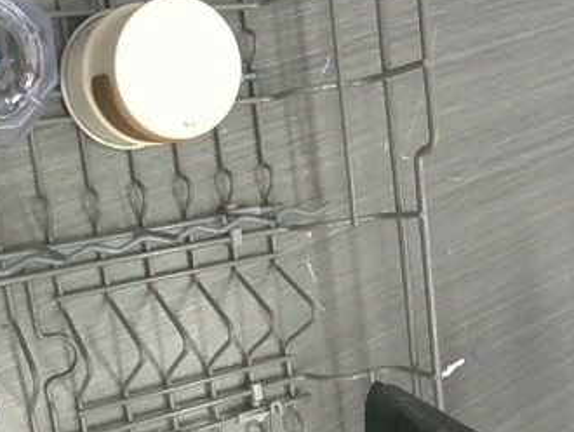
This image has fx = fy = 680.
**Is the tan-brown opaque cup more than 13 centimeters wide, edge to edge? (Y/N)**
N

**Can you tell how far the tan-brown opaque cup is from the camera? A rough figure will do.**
31 centimeters

